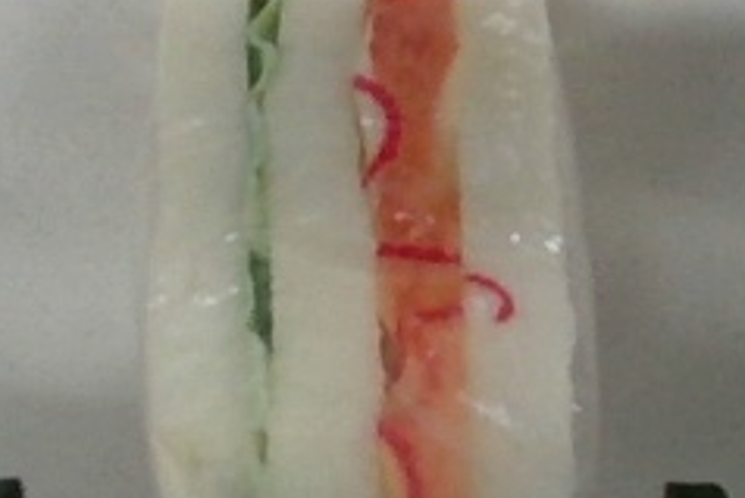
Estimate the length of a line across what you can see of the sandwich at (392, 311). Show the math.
Real size ≈ 5.2 cm
Edge pixels: (145, 320), (586, 305)
Size in pixels = √((586 - 145)² + (320 - 305)²) = 441 px
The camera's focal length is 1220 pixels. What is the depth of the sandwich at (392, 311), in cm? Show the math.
Distance = focal length · real size / size in pixels = 1220 · 5.2 / 441 = 14.4 cm
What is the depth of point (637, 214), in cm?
20.5
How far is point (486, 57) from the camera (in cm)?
15.6
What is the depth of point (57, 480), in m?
0.219
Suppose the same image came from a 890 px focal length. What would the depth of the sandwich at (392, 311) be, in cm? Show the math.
Distance = focal length · real size / size in pixels = 890 · 5.2 / 441 = 10.5 cm
